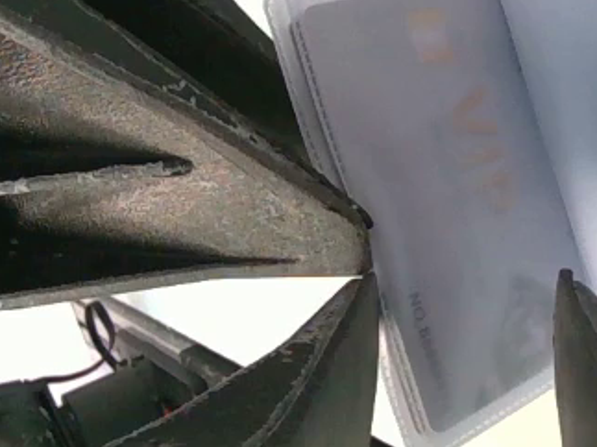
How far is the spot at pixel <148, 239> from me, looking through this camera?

It's 15.6 centimetres away.

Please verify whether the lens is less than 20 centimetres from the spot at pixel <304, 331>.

Yes.

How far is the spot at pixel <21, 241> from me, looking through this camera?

Approximately 16.5 centimetres.

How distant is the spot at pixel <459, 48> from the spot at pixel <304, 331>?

Best guess: 7.3 centimetres.

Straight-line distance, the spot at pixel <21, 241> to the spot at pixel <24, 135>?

Straight line: 2.4 centimetres.

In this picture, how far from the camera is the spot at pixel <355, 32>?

14.6 centimetres.

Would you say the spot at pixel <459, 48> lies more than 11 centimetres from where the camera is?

Yes.

